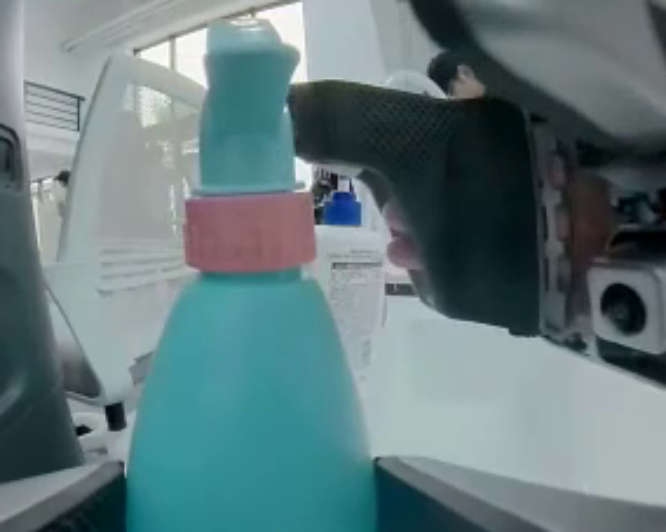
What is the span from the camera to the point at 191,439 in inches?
2.31

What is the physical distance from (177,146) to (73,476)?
65.7 cm

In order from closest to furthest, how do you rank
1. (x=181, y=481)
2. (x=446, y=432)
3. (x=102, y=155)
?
(x=181, y=481), (x=102, y=155), (x=446, y=432)

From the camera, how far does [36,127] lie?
4.264 meters

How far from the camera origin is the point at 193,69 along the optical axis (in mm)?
5305

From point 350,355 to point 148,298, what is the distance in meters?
0.488

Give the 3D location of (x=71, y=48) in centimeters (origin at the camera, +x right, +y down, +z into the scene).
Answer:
(-418.8, -391.2, 450.4)

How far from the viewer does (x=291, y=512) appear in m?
0.061

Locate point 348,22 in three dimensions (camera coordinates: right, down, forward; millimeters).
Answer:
(331, -3255, 4377)

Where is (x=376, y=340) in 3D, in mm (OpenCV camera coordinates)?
(38, 63, 299)

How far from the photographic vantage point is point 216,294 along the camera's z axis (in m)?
0.066

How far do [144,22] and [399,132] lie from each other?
6996 millimetres

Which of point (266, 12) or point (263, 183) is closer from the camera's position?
point (263, 183)

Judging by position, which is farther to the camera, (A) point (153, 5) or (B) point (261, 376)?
(A) point (153, 5)

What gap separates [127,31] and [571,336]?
722.7 centimetres

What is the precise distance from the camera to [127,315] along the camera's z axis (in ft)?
1.741

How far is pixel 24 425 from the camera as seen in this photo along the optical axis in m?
0.220

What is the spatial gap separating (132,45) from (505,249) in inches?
283.42

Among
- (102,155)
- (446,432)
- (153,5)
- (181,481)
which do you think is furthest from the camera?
(153,5)

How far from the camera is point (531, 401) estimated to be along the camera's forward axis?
533 mm

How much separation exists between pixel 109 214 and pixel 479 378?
2.156 feet

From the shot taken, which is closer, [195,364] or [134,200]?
[195,364]

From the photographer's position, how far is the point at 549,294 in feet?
0.447
